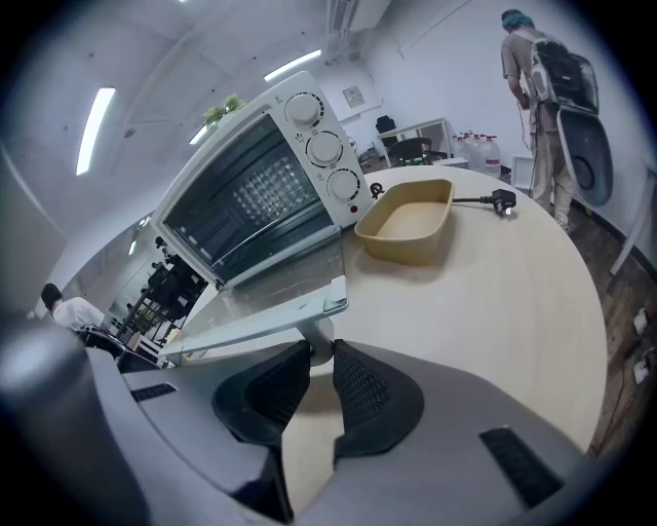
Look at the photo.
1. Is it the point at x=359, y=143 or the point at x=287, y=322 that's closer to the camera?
point at x=287, y=322
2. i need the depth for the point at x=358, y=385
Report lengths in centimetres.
7.3
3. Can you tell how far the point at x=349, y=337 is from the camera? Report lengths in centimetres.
15.4
